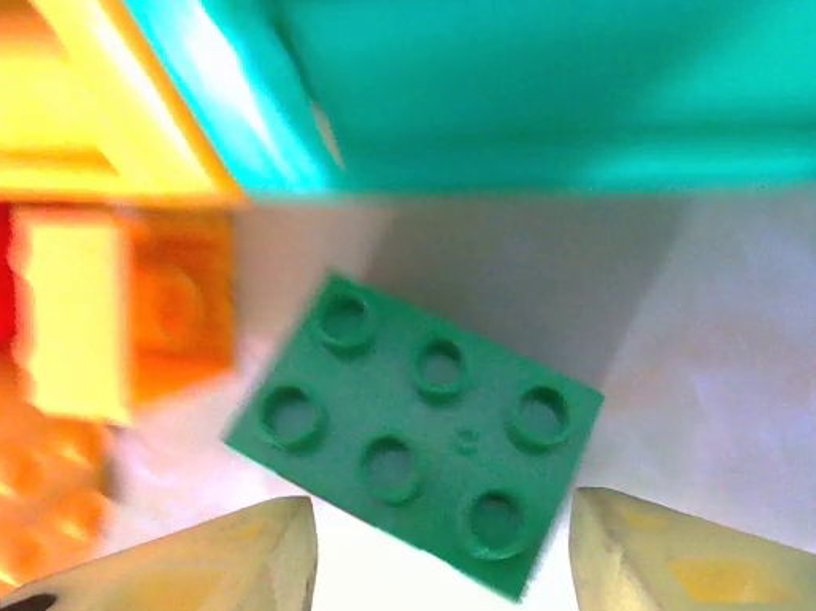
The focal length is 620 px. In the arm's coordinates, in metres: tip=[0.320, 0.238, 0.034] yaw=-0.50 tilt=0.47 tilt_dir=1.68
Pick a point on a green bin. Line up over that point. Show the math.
Green bin: pixel (586, 57)
Spot straight below the gripper: (443, 522)
Offset right in the picture ≈ 0.023 m
Offset up in the picture ≈ 0.060 m
Picture right, in the arm's axes = (cos(yaw), sin(yaw)) = (cos(-0.50), sin(-0.50)) = (0.878, -0.479)
Picture up, in the arm's axes = (-sin(yaw), cos(yaw)) = (0.479, 0.878)
Move = offset right × picture right + offset up × picture up = 0.023 × (0.878, -0.479) + 0.060 × (0.479, 0.878) = (0.049, 0.042) m
Target = tip + move = (0.320, 0.238) + (0.049, 0.042) = (0.369, 0.280) m
Length of the move = √(0.049² + 0.042²) = 0.065 m
Lined up before moving (within 0.02 m)? 0.065 ≥ 0.02, so no
